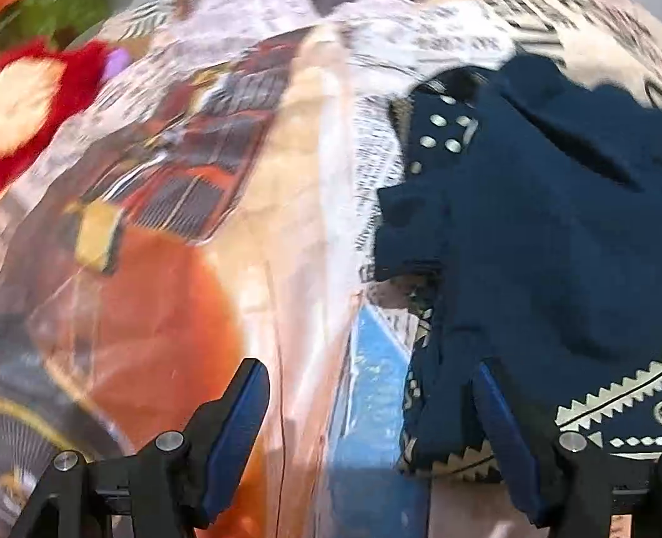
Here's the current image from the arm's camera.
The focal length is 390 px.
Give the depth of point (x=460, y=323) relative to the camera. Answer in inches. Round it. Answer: That's 6 in.
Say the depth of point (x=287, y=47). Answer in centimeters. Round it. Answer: Somewhere near 28 cm.
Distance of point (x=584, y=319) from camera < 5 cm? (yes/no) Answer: no
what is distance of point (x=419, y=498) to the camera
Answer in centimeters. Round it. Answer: It's 13 cm away.
